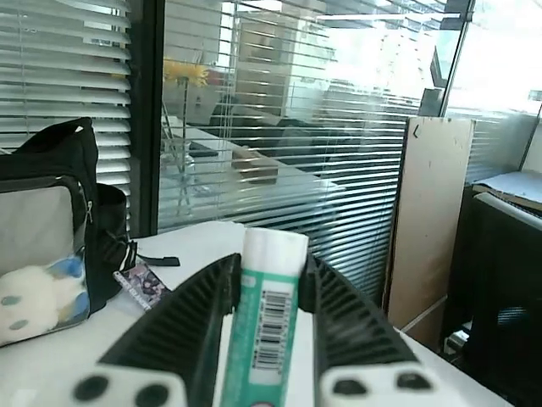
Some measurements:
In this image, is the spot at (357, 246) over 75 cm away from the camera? Yep
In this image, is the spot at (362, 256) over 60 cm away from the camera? Yep
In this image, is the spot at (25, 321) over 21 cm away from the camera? Yep
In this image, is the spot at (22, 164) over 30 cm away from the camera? Yep
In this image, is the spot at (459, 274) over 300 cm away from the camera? Nope
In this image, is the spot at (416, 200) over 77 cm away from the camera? Yep
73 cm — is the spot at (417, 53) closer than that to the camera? Nope
